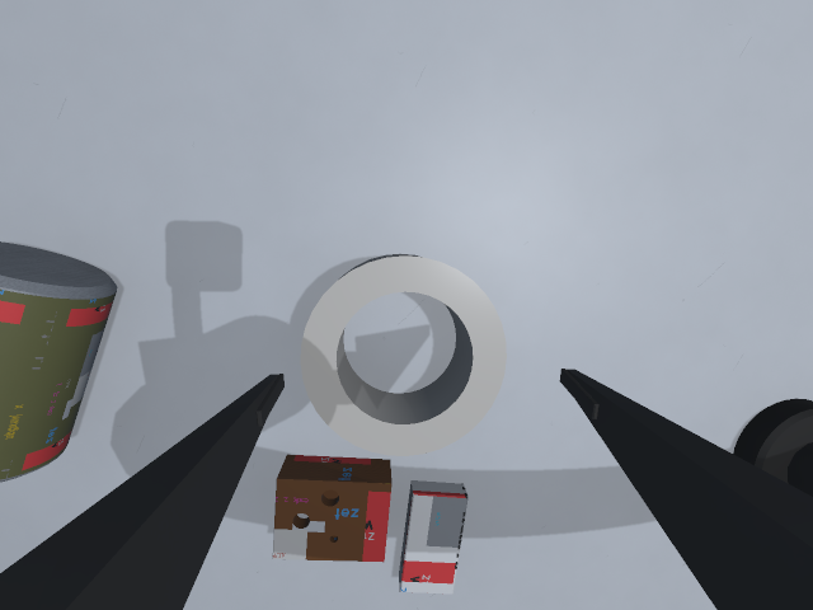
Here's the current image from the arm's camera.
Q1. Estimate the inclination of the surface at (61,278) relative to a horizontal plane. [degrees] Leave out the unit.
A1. 90

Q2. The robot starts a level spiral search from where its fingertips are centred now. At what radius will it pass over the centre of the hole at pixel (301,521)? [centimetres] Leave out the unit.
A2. 13.9

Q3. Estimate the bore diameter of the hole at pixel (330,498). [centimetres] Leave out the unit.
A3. 1.1

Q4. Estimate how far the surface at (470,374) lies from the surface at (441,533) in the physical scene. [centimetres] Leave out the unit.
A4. 12.8

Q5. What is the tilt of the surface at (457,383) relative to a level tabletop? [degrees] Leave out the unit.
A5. 90

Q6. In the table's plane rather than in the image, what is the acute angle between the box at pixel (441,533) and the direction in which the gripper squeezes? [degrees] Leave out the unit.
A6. 83

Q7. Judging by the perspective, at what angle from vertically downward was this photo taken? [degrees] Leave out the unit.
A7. 10

